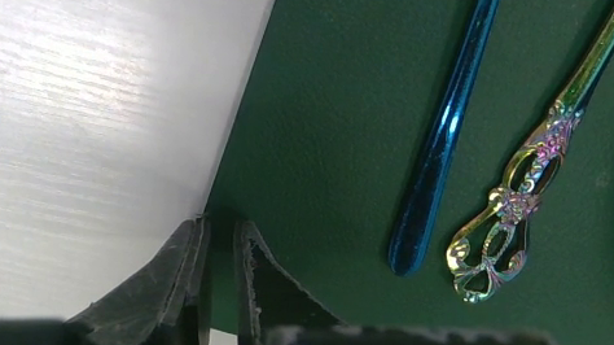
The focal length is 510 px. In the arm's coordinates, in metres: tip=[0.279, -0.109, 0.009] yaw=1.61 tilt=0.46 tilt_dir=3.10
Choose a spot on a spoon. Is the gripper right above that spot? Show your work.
Spoon: pixel (551, 154)
Going straight down, the gripper lands at: (229, 222)
Error right in the image ≈ 0.091 m
Error up in the image ≈ 0.022 m
Image right, in the arm's axes = (cos(yaw), sin(yaw)) = (cos(1.61), sin(1.61)) = (-0.039, 0.999)
Image up, in the arm's axes = (-sin(yaw), cos(yaw)) = (-0.999, -0.039)
Move = error right × image right + error up × image up = 0.091 × (-0.039, 0.999) + 0.022 × (-0.999, -0.039) = (-0.026, 0.090) m
Target = tip + move = (0.279, -0.109) + (-0.026, 0.090) = (0.253, -0.019) m
Length of the move = √((-0.026)² + 0.090²) = 0.094 m
Lined up (within 0.02 m)? 0.094 ≥ 0.02, so no
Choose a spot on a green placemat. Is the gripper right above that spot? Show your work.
Green placemat: pixel (369, 116)
Going straight down, the gripper lands at: (229, 222)
Error right in the image ≈ 0.038 m
Error up in the image ≈ 0.034 m
Image right, in the arm's axes = (cos(yaw), sin(yaw)) = (cos(1.61), sin(1.61)) = (-0.039, 0.999)
Image up, in the arm's axes = (-sin(yaw), cos(yaw)) = (-0.999, -0.039)
Move = error right × image right + error up × image up = 0.038 × (-0.039, 0.999) + 0.034 × (-0.999, -0.039) = (-0.035, 0.037) m
Target = tip + move = (0.279, -0.109) + (-0.035, 0.037) = (0.244, -0.072) m
Length of the move = √((-0.035)² + 0.037²) = 0.051 m
Lined up (within 0.02 m)? 0.051 ≥ 0.02, so no
